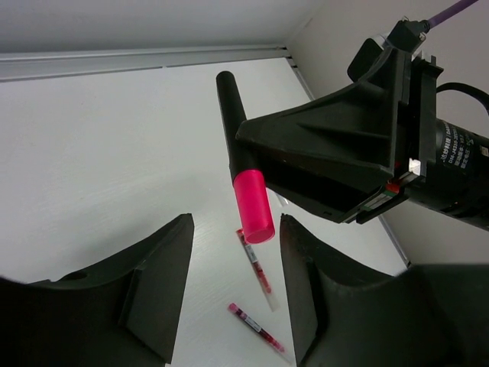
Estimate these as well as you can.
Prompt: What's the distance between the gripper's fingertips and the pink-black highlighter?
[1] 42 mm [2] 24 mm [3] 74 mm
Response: 2

